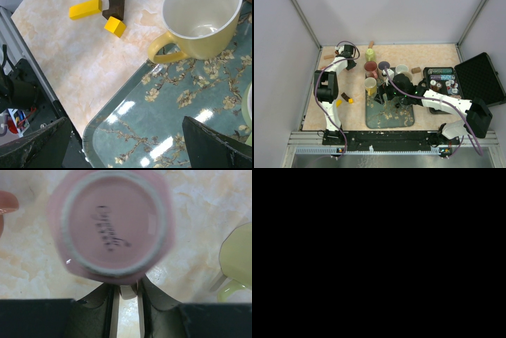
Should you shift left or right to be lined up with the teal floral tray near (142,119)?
right
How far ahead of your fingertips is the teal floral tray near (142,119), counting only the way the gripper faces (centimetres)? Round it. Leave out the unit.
9
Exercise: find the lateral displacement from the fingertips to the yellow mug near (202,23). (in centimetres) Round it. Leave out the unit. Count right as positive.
+11
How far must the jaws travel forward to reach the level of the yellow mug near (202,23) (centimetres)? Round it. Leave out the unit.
18
